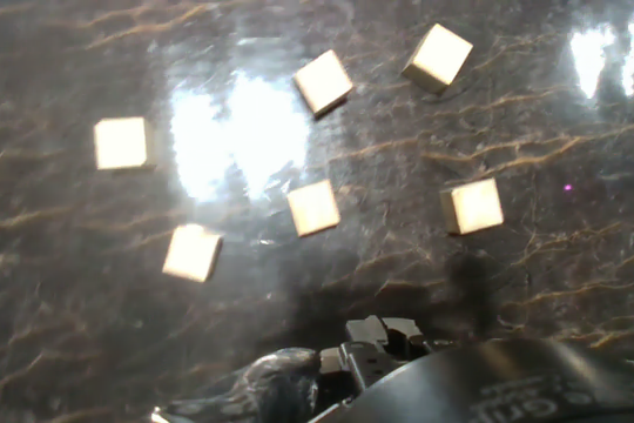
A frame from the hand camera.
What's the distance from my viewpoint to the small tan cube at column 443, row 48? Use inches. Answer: ~14.4 in
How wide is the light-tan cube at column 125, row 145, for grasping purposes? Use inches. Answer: ~1.5 in
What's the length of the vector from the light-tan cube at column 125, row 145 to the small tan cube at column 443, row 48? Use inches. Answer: ~8.9 in
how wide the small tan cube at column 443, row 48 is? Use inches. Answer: ~1.3 in
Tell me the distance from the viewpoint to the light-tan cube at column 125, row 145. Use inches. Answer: ~14.2 in
